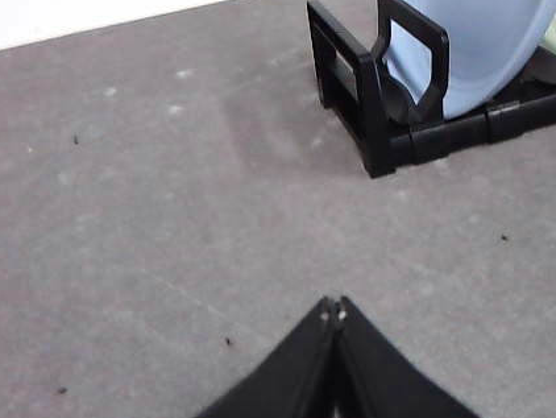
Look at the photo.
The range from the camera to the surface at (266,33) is 58.9cm.
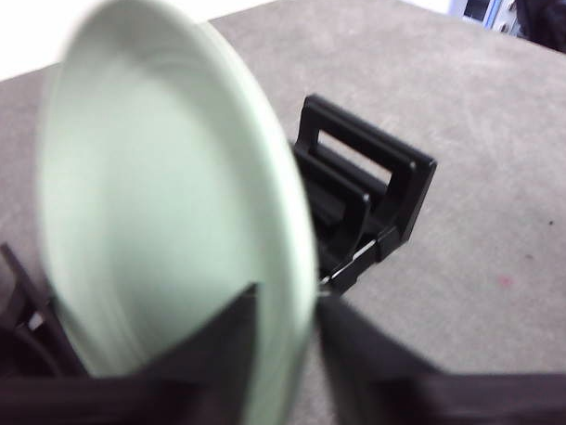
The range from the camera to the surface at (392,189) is 30.1cm.
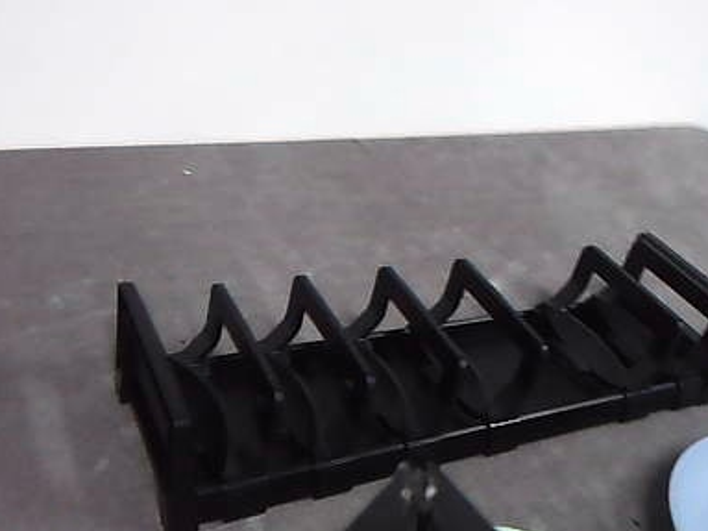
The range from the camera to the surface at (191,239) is 66.5cm.
